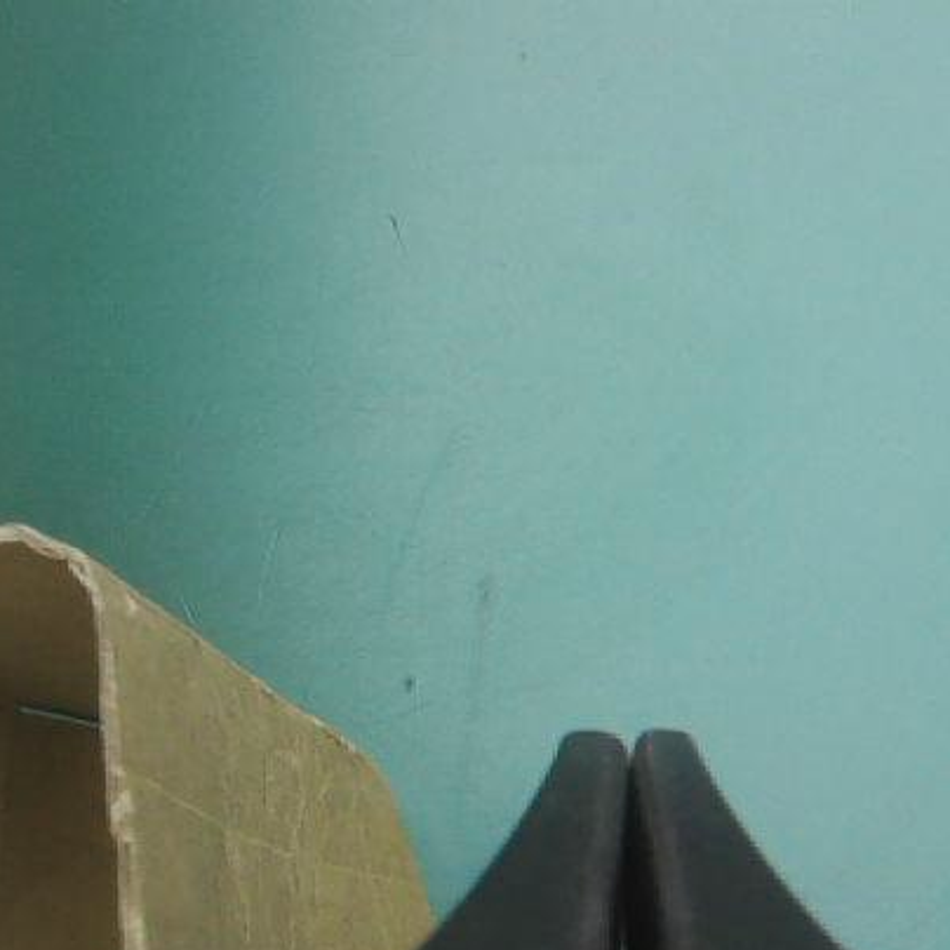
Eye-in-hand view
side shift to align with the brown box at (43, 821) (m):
left by 0.164
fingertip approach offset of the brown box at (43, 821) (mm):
177
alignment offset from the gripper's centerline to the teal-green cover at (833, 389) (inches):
right by 3.0, down by 1.3
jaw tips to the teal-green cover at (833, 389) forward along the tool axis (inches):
11.7
